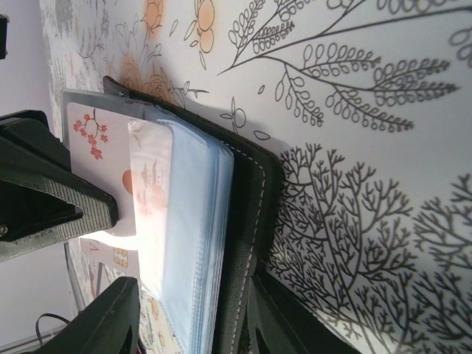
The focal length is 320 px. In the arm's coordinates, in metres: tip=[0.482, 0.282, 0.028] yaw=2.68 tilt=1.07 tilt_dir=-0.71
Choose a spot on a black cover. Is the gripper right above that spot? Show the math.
Black cover: at (258, 175)
Spot straight below the gripper: (213, 287)
Error right in the image ≈ 0.012 m
Error up in the image ≈ 0.037 m
Image right, in the arm's axes = (cos(yaw), sin(yaw)) = (cos(2.68), sin(2.68)) = (-0.895, 0.445)
Image up, in the arm's axes = (-sin(yaw), cos(yaw)) = (-0.445, -0.895)
Move = error right × image right + error up × image up = 0.012 × (-0.895, 0.445) + 0.037 × (-0.445, -0.895) = (-0.027, -0.028) m
Goal = tip + move = (0.482, 0.282) + (-0.027, -0.028) = (0.455, 0.254) m
Length of the move = √((-0.027)² + (-0.028)²) = 0.039 m
Lined up (within 0.02 m)? 0.039 ≥ 0.02, so no
